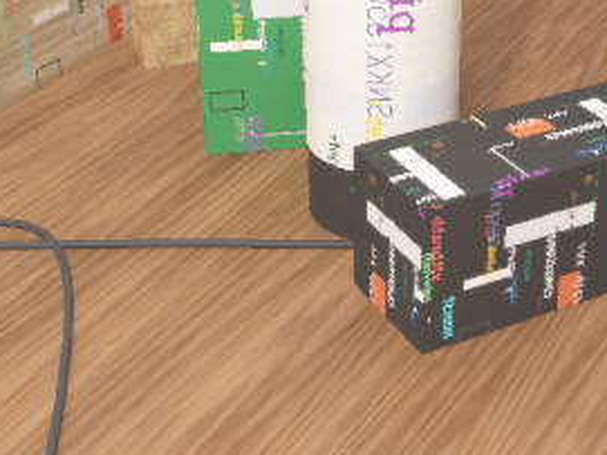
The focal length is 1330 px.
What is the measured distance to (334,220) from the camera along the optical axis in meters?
0.669

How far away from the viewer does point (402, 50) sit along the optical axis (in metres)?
0.611

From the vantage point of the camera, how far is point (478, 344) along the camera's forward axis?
1.942 ft

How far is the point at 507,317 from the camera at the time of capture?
598 millimetres

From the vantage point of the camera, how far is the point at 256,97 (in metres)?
0.733

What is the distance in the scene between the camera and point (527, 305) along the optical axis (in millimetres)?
601

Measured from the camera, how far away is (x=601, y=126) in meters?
0.604

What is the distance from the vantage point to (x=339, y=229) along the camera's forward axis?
669 millimetres

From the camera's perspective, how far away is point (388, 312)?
606 mm
